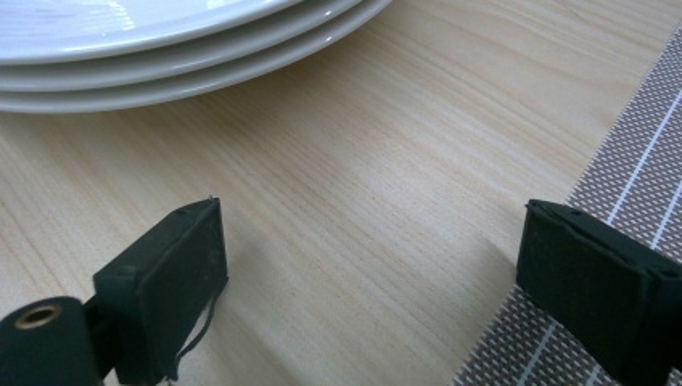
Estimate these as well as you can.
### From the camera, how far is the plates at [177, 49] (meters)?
Its depth is about 0.080 m.

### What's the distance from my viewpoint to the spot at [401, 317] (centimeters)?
The spot at [401, 317] sits about 9.4 cm away.

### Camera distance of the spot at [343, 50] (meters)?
Roughly 0.145 m.

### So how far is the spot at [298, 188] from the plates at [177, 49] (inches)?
About 2.0 in apart.

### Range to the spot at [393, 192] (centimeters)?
Around 11.3 cm.

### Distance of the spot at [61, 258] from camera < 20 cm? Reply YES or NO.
YES

